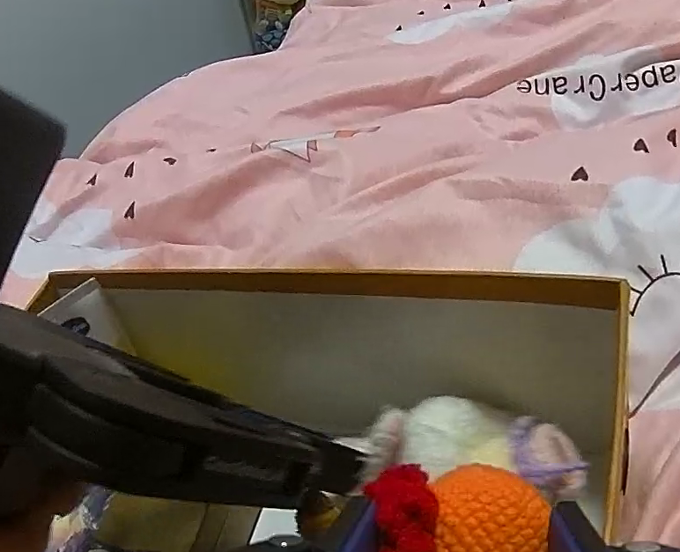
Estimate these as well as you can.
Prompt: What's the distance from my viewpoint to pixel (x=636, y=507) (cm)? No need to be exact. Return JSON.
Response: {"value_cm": 23}

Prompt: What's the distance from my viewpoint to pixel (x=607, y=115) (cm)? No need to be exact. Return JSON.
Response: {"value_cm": 54}

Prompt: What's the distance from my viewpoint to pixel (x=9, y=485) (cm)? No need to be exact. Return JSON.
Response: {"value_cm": 15}

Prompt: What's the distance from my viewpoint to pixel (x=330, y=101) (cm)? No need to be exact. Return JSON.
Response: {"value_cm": 63}

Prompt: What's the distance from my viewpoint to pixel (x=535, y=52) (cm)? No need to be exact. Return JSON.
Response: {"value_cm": 60}

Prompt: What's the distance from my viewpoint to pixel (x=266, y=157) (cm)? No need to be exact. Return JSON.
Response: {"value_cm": 50}

